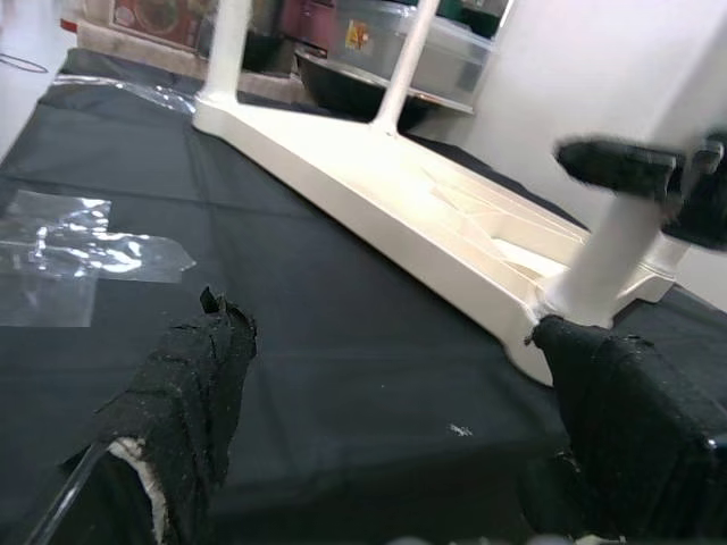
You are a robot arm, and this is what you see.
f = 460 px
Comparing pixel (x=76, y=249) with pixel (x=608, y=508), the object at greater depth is pixel (x=76, y=249).
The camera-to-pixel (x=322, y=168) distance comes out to 18.4 inches.
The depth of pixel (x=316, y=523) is 7.8 inches.
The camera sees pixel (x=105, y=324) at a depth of 9.3 inches.
